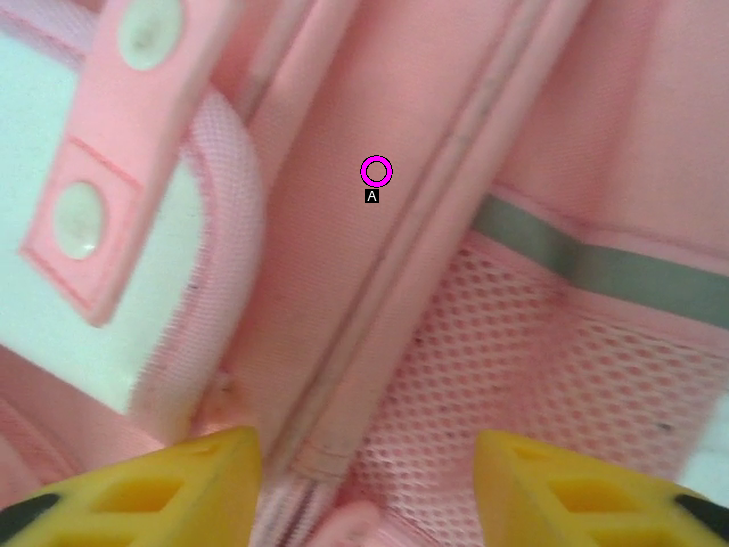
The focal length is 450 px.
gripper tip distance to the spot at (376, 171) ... 5.6 cm.
